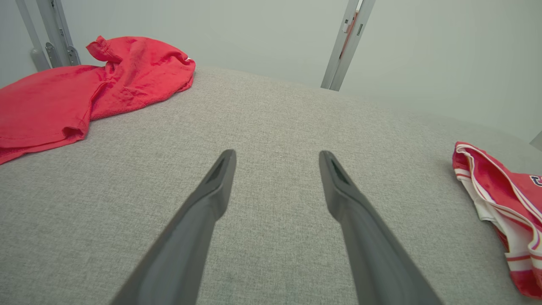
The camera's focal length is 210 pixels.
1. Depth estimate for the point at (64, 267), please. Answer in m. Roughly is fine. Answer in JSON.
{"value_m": 0.14}
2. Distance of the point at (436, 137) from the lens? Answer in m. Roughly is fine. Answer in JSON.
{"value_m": 0.37}
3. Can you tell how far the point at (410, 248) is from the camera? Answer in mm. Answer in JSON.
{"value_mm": 197}
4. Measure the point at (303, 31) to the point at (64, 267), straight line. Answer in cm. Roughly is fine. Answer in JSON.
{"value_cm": 78}
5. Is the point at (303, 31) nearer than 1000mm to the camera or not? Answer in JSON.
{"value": true}
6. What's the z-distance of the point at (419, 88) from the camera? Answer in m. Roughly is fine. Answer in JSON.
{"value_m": 0.79}
